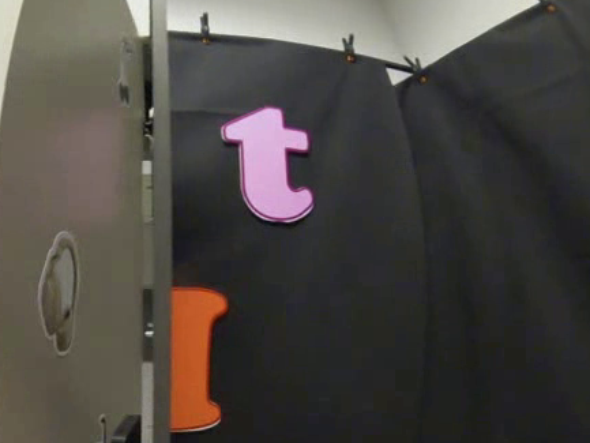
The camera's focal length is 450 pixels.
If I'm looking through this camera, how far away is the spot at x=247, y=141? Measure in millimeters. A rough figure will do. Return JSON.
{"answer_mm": 914}
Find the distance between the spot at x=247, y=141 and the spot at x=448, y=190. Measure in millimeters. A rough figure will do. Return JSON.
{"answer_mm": 494}
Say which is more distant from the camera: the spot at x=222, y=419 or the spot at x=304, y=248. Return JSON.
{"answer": "spot at x=304, y=248"}
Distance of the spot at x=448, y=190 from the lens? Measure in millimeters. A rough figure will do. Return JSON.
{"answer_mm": 1015}
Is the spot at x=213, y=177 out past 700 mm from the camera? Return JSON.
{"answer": true}
